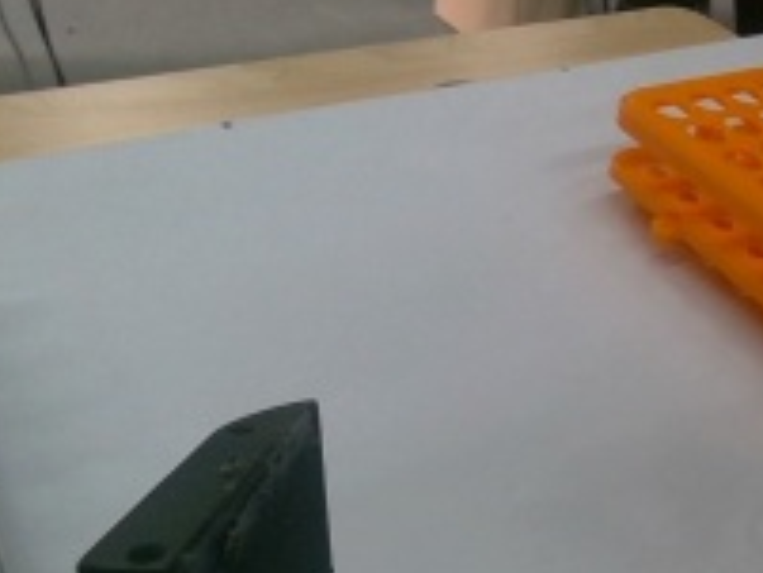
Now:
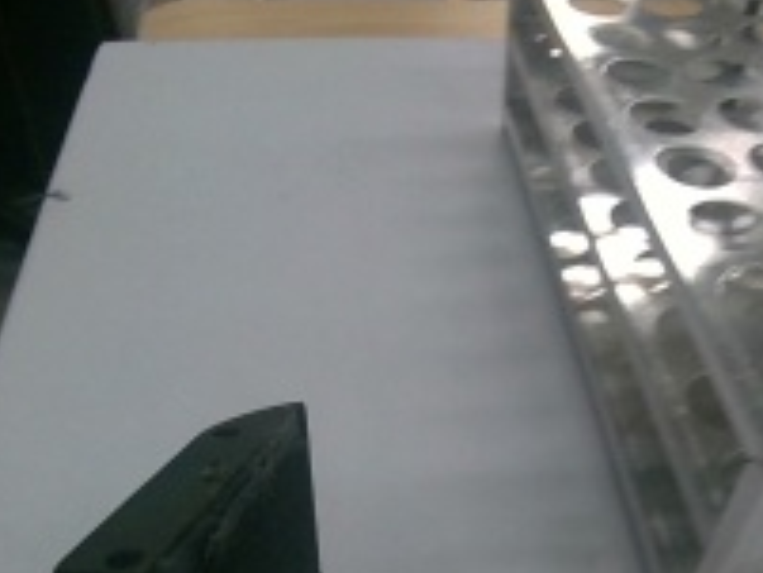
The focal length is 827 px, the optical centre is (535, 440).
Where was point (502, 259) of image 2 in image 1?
out of view
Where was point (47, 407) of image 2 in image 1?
out of view
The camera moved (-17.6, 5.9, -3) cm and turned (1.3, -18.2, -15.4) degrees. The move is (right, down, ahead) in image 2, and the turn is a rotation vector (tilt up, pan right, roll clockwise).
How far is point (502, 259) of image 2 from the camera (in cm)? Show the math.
Same point in image 1: out of view, so can't triangulate
Estimated depth: about 28.3 cm
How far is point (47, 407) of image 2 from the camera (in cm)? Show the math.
Same point in image 1: out of view, so can't triangulate
Estimated depth: about 22.4 cm
